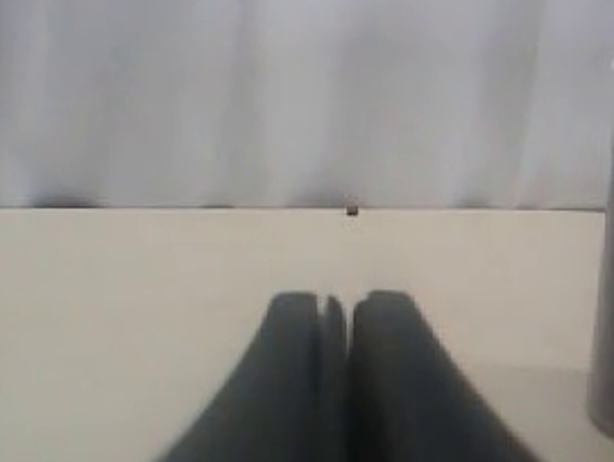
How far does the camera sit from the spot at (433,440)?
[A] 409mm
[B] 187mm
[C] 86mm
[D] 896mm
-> [C] 86mm
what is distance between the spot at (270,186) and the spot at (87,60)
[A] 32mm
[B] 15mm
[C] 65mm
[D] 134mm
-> [D] 134mm
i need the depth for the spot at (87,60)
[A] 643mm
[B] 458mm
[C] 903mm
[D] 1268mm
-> [A] 643mm
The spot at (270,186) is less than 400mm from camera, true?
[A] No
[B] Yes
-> [A] No
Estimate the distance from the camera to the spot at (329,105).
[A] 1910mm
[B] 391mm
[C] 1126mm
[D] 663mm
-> [D] 663mm
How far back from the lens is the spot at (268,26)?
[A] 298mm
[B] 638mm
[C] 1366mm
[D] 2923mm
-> [B] 638mm
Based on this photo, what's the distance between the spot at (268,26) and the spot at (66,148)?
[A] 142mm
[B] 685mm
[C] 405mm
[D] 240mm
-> [A] 142mm
